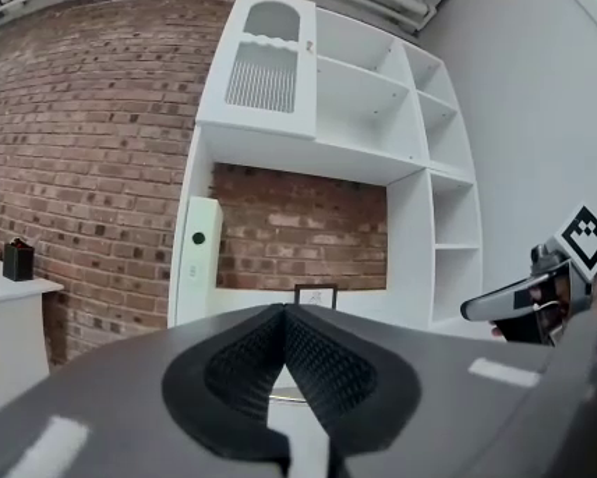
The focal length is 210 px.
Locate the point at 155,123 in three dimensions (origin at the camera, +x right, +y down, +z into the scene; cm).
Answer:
(-58.0, -44.9, 65.8)

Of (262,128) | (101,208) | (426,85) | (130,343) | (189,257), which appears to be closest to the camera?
(130,343)

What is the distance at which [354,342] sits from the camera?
76 mm

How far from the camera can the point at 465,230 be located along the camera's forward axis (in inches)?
29.03

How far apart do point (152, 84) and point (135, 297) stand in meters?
0.892

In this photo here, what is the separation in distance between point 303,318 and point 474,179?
0.961 m

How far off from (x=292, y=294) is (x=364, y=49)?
1.106 meters

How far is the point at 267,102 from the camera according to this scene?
0.460 metres

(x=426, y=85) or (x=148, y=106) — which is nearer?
(x=148, y=106)

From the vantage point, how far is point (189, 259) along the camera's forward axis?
0.402 metres

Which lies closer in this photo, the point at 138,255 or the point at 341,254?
the point at 138,255

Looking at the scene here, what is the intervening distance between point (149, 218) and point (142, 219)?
28mm

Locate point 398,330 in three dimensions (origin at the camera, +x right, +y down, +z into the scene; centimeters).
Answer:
(4.2, 4.0, 8.4)

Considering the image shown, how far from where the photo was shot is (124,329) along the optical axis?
62.7 cm

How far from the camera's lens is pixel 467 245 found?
0.669m

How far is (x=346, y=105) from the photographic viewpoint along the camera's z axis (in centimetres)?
76.0

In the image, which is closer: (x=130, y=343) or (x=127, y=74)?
(x=130, y=343)

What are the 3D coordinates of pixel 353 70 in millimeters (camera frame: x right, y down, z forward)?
(197, -567, 565)

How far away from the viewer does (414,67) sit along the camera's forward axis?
30.50 inches

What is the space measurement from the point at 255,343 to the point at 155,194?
79.3 centimetres

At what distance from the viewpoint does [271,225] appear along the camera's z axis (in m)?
0.780

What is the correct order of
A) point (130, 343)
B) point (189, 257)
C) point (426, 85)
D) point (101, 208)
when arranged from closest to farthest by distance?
point (130, 343) → point (189, 257) → point (101, 208) → point (426, 85)

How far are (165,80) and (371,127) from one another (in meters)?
0.969
